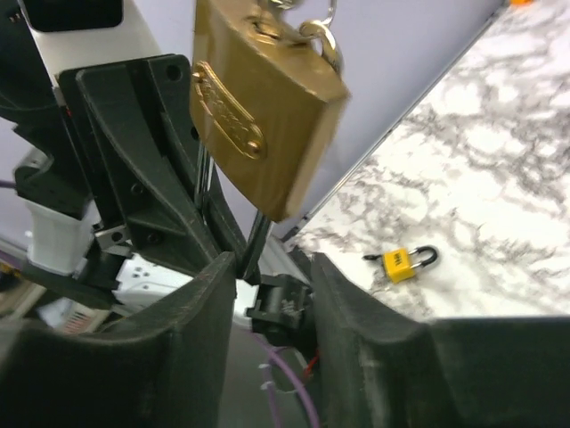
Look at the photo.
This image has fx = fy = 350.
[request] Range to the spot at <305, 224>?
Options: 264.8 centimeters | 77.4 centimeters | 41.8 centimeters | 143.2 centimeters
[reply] 77.4 centimeters
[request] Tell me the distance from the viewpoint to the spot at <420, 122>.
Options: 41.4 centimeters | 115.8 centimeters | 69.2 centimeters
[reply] 69.2 centimeters
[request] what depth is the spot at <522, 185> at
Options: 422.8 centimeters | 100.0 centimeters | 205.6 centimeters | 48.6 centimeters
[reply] 48.6 centimeters
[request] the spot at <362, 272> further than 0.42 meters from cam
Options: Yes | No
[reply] Yes
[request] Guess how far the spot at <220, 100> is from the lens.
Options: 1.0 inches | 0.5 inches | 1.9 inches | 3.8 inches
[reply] 3.8 inches
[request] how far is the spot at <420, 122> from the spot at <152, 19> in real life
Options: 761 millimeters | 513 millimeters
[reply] 513 millimeters
